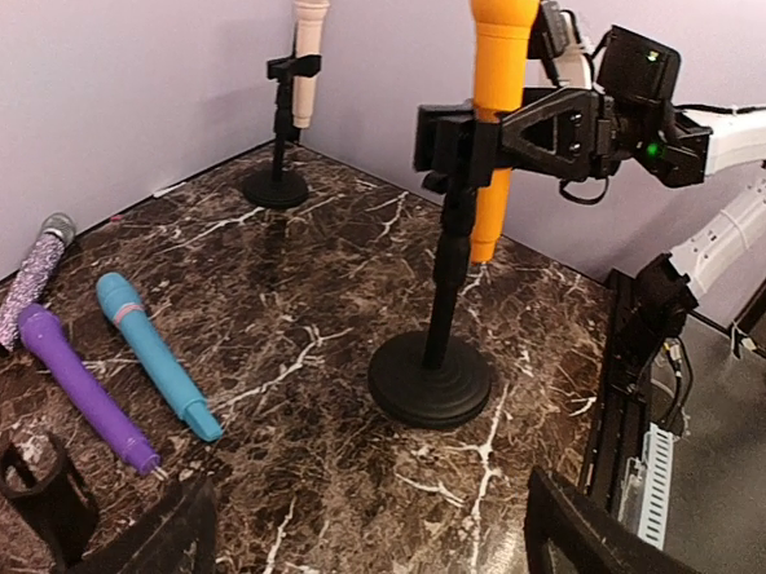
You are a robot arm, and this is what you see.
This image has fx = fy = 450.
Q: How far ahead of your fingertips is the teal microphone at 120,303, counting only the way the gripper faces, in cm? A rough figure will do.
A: That'd be 31 cm.
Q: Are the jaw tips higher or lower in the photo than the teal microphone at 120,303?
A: The jaw tips are lower in the photo.
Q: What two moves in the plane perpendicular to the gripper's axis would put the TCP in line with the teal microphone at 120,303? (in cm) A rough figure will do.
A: In the tool frame, pointing the fingers straight at the teal microphone at 120,303 calls for a shift of 26 cm to the left and 12 cm down.
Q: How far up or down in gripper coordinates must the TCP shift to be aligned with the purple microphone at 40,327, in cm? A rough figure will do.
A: The up/down move of the end effector in its own frame that lines it up with the purple microphone at 40,327 is 12 cm down.
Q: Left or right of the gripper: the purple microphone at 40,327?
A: From what I can see, left.
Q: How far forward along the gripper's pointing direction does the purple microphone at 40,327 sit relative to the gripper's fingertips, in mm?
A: That'd be 250 mm.
